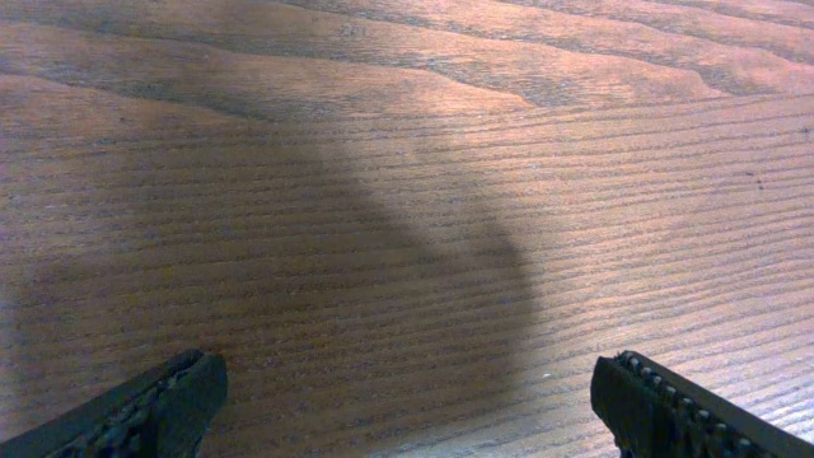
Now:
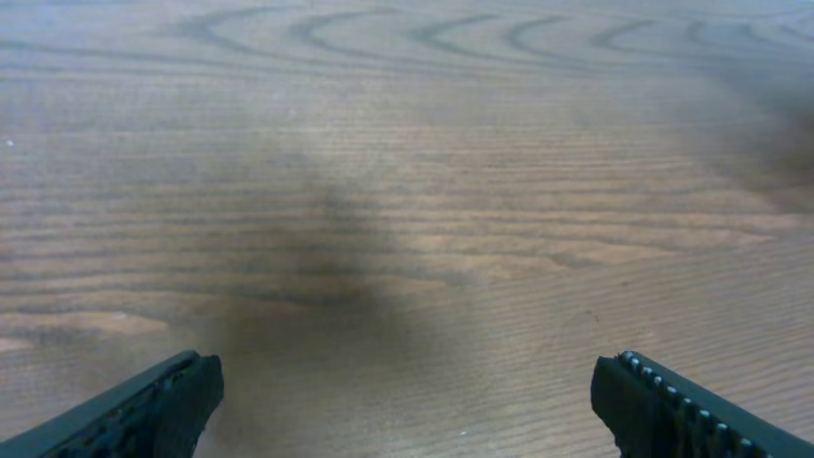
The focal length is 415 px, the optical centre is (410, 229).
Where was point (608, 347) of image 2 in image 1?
[774, 234]
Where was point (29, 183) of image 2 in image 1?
out of view
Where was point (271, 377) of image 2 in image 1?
[165, 266]
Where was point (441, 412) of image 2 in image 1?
[510, 339]
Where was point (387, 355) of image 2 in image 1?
[411, 229]
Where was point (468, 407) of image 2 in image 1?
[556, 329]
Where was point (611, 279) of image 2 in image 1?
[785, 120]
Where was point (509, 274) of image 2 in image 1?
[632, 93]
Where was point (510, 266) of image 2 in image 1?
[634, 80]
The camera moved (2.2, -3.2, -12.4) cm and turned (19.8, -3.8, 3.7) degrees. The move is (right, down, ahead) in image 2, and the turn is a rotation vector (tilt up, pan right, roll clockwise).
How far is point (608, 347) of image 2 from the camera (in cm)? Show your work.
Same point in image 1: (774, 234)
Lens distortion: small
Without the rotation = (774, 234) rotated by (-19.8, 3.8, -3.7) degrees = (854, 361)
Parallax in x = 854 - 608 = 246 px
Pixels from centre = 854 - 410 = 444 px
Depth = (focal length · move right - pixels from centre · move ahead) / parallax = (415 · 2.2 - 444 · (-12.4)) / 246 = (913 - (-5505.6)) / 246 = 6418.6 / 246 = 26.1 cm
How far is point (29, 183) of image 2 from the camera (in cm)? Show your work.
Same point in image 1: out of view, so can't triangulate
Depth ≈ 24.6 cm
